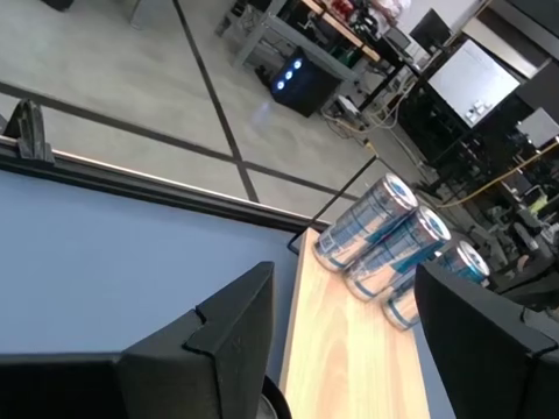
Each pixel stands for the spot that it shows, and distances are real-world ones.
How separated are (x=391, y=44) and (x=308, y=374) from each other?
3.279 m

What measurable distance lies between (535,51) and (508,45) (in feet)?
0.763

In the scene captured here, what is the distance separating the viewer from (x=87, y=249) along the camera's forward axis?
0.329 meters

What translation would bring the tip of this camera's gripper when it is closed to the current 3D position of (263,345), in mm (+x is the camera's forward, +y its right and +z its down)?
(-20, -23, 11)

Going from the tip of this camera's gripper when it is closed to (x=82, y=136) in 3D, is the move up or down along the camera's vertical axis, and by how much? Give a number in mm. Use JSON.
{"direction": "up", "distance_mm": 311}

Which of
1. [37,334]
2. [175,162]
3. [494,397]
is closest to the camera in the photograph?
[494,397]

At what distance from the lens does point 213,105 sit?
8.208 ft

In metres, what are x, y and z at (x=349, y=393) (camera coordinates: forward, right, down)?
(0.358, 0.068, 0.178)

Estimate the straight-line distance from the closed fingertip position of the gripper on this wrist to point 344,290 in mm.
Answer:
382

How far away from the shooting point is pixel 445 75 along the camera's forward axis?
3.344 meters

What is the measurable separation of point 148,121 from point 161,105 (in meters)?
0.230

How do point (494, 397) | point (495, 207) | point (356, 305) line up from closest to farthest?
point (494, 397)
point (356, 305)
point (495, 207)

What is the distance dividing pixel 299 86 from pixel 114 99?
1.545 m

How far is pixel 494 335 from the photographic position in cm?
6.5

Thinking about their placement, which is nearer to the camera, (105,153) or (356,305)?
(356,305)

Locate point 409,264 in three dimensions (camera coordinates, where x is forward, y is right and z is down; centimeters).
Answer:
(41.5, 14.6, 6.2)

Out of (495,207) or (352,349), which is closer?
(352,349)

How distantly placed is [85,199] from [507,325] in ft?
1.225

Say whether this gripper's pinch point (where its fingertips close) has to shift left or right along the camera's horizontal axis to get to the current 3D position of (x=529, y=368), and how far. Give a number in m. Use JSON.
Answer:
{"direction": "right", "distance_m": 0.020}

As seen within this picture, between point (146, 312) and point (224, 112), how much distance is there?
226.9 cm

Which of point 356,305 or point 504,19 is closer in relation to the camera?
point 356,305

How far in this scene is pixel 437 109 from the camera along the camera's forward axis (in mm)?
3486

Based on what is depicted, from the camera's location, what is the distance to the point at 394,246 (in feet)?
1.350

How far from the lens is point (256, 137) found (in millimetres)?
2479

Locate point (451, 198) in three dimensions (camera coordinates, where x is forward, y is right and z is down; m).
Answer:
(3.376, 1.584, -0.102)

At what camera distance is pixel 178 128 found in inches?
81.75

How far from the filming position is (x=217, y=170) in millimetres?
2016
